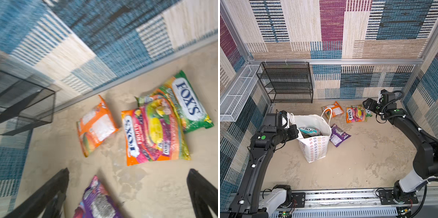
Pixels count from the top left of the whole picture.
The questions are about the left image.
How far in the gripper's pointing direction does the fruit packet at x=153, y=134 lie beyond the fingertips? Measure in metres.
0.15
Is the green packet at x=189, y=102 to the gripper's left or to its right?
right
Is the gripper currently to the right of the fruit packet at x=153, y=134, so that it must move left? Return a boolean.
false
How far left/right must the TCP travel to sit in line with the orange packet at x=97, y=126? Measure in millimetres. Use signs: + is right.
-91
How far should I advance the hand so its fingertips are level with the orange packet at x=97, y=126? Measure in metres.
0.25
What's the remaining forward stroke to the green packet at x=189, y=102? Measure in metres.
0.18
